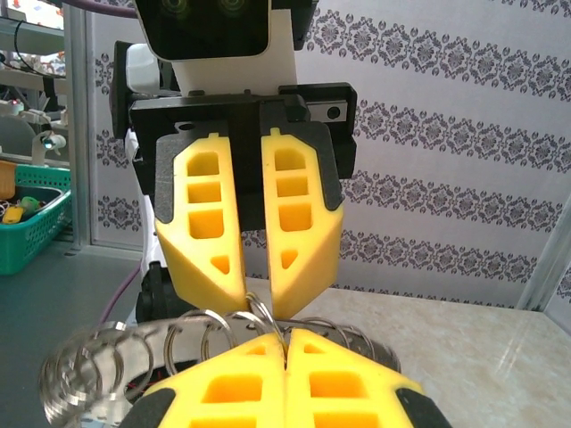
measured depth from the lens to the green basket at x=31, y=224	547 mm
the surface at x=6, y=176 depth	645 mm
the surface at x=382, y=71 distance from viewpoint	642 mm
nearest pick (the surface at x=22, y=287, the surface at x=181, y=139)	the surface at x=181, y=139
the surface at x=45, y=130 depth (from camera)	1032 mm
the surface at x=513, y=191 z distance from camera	738 mm
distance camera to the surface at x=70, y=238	720 mm
